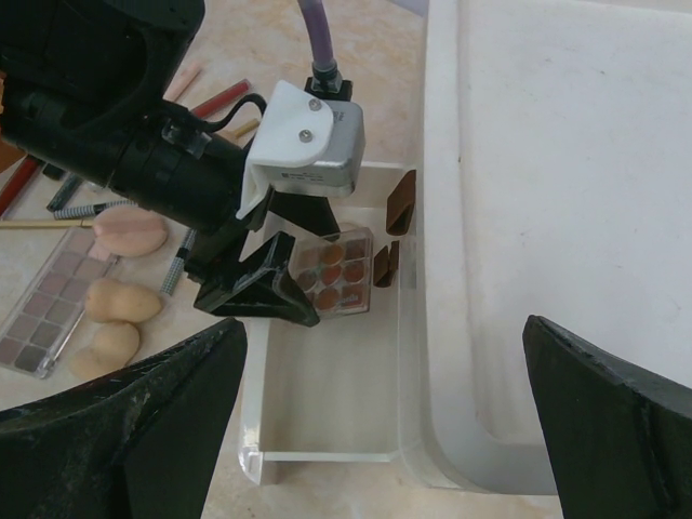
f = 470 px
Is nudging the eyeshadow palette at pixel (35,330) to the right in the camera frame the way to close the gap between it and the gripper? yes
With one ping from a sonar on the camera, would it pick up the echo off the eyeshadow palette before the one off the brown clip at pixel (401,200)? no
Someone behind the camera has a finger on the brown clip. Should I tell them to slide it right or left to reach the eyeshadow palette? left
